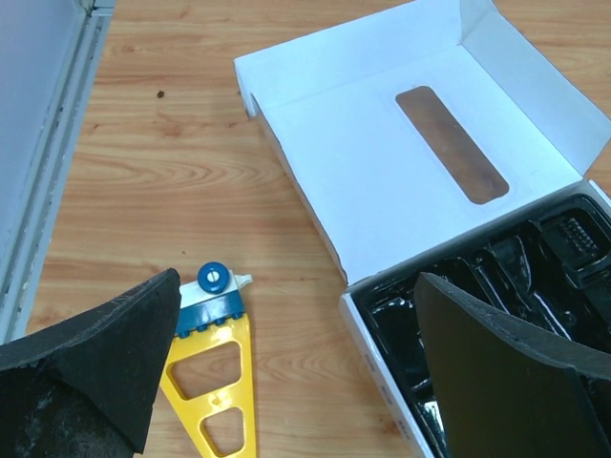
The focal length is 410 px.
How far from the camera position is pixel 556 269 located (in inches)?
14.73

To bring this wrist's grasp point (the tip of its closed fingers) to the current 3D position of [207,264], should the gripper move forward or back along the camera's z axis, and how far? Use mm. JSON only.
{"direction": "forward", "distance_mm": 201}

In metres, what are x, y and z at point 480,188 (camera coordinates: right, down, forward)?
(0.167, -0.039, 0.394)

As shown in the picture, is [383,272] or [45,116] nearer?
[383,272]

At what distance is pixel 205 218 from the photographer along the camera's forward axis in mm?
436

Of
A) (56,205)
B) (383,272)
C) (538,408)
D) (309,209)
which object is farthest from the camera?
(56,205)

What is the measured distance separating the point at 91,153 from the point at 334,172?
282mm

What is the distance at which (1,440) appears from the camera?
0.060m

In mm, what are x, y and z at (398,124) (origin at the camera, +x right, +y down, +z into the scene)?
(95, -107, 425)

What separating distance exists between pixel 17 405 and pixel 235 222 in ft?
1.239

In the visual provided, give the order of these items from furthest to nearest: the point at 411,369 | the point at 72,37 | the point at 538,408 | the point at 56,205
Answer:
the point at 72,37, the point at 56,205, the point at 411,369, the point at 538,408

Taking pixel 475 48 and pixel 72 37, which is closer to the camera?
pixel 475 48

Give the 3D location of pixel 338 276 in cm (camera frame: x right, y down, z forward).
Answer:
(3.3, 4.8, 41.5)

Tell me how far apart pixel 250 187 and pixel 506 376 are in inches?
15.31

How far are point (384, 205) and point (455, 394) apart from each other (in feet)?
0.921

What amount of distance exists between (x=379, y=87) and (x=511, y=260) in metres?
0.223

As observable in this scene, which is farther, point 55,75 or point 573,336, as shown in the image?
point 55,75

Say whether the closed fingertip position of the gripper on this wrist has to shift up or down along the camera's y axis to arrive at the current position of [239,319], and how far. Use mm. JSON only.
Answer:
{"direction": "down", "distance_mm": 61}

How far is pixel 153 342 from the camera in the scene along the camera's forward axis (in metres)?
0.118

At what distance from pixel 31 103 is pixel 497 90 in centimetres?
55.5

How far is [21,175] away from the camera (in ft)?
1.623

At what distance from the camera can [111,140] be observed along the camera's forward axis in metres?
0.472

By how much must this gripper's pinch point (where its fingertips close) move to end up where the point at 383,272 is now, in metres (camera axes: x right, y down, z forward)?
(0.070, 0.018, 0.207)

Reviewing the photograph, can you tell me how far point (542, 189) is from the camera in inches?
15.40

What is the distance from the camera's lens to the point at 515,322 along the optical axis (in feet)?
0.323

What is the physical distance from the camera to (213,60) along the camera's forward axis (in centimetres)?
52.4

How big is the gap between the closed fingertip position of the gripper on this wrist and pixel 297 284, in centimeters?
26.4
